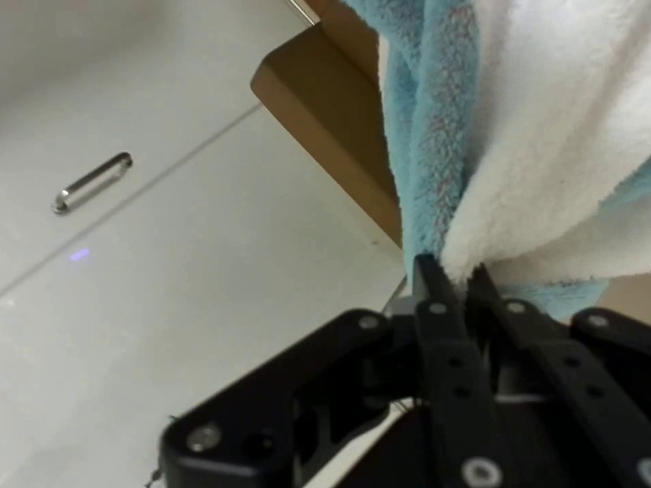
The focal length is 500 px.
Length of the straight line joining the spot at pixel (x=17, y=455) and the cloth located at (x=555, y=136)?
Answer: 161 cm
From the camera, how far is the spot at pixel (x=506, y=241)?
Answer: 15 cm
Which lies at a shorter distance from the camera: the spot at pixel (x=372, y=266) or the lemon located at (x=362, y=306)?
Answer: I don't see the lemon anywhere in the frame.
